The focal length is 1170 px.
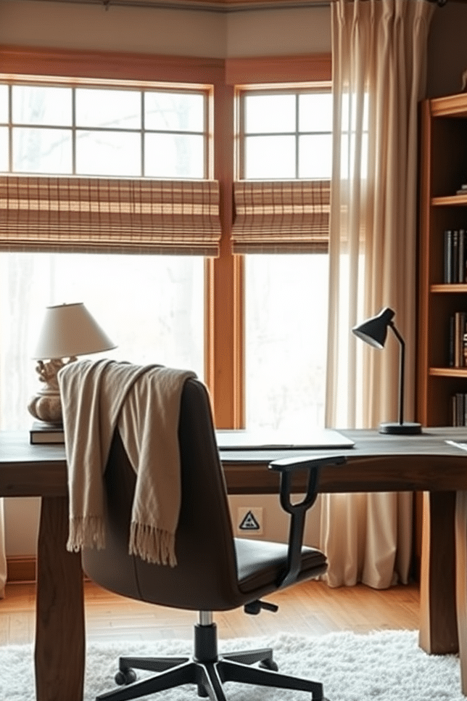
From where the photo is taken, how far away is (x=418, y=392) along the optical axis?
5.17 meters

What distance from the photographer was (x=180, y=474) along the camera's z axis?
301 centimetres

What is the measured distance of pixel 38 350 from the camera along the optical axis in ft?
13.1

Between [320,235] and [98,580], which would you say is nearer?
[98,580]

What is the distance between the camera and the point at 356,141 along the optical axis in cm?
508

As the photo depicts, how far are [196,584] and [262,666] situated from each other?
0.83 m

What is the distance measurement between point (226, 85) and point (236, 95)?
0.21ft

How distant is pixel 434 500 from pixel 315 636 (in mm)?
767

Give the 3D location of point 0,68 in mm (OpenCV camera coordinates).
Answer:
(-1003, -1212, 5066)

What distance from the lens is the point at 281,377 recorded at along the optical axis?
541 centimetres

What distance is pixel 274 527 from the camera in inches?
210

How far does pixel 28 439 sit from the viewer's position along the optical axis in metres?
3.70

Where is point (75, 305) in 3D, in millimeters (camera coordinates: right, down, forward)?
(-552, -158, 4076)

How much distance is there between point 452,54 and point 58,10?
70.0 inches

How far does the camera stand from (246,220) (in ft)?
17.3

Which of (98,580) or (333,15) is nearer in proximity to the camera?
(98,580)

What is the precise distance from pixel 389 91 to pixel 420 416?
1.42m

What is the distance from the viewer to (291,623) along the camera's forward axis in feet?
14.7

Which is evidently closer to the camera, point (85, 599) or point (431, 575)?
point (431, 575)

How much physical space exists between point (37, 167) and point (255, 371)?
1.34m

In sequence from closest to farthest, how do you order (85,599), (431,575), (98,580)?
1. (98,580)
2. (431,575)
3. (85,599)

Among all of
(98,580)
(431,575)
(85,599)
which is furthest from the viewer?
(85,599)

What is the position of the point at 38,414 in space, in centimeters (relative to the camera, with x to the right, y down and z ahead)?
(-62, 20, 371)
